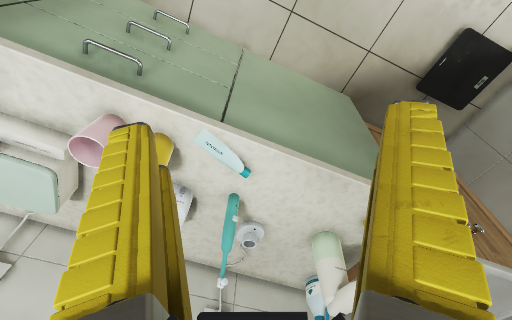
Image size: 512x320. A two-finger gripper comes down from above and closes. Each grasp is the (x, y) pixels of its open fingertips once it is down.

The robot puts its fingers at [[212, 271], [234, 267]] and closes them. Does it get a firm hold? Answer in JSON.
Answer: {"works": true}

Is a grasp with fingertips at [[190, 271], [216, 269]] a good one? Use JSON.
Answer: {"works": false, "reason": "finger_hits_object"}

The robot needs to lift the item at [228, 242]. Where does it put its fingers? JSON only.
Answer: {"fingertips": [[210, 269], [238, 269]]}

